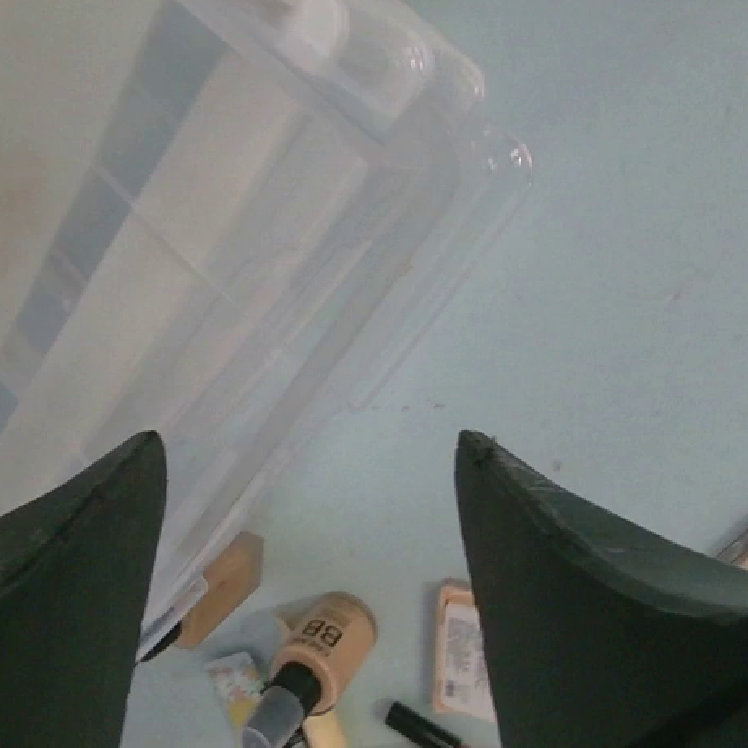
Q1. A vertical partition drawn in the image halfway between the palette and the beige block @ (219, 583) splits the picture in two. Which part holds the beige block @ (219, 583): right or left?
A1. Left

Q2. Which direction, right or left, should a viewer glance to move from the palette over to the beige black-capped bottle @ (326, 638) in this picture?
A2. Left

